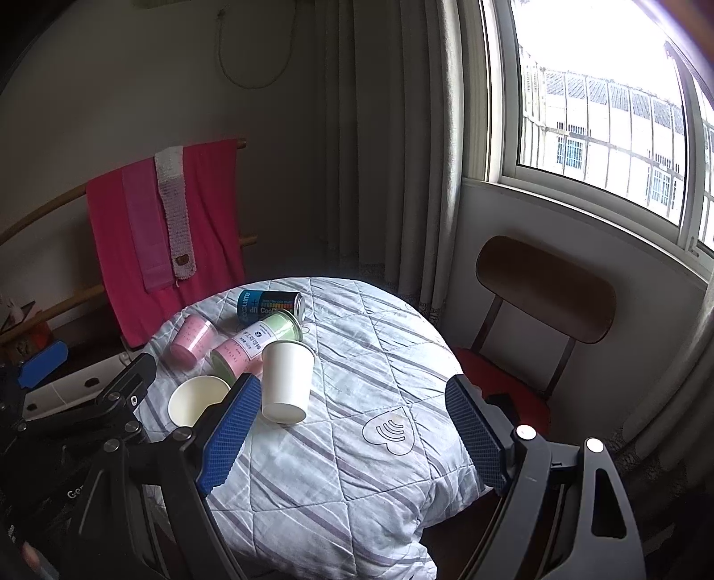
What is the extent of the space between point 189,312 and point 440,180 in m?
0.77

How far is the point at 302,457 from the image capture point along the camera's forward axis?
265 mm

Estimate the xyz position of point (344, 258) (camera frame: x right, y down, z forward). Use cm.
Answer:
(-3.8, -23.3, 135.8)

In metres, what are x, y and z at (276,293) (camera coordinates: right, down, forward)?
(-0.127, -0.021, 0.457)

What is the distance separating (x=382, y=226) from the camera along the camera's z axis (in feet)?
3.63

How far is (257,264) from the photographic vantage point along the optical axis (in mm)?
1492

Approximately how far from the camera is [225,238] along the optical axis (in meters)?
1.08

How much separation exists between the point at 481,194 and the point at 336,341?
669 mm

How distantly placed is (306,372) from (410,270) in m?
0.75

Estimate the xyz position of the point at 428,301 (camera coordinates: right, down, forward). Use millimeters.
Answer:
(283, -15, 993)

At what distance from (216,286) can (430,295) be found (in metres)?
0.91

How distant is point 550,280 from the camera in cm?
58.0

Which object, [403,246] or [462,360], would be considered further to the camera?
[403,246]

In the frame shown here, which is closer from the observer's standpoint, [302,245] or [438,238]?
[438,238]

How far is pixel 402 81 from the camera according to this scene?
27.41 inches

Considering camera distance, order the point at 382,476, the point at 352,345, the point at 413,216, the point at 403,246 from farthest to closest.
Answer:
the point at 403,246 → the point at 413,216 → the point at 352,345 → the point at 382,476

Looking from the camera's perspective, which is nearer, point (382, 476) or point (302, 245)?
point (382, 476)

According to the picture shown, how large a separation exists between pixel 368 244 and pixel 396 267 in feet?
0.68

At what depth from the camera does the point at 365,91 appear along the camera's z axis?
2.829 ft

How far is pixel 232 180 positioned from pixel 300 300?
87.5cm

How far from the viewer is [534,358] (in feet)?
2.30

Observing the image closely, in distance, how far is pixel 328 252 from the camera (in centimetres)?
144.6

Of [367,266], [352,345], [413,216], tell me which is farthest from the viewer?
[367,266]
